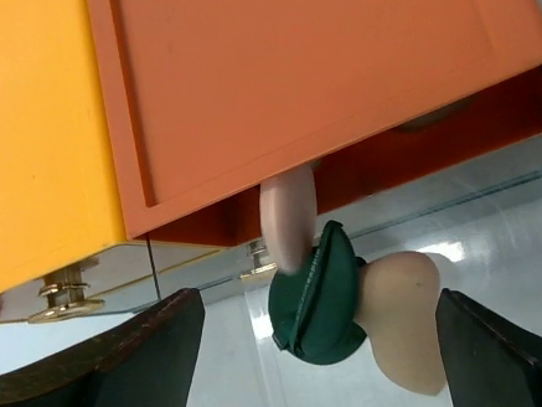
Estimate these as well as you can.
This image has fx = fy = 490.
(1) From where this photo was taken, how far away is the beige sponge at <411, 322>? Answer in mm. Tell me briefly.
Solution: Looks like 172 millimeters.
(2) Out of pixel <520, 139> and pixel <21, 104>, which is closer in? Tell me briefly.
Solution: That's pixel <520, 139>.
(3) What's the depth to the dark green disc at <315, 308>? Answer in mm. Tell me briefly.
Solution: That's 191 millimeters.
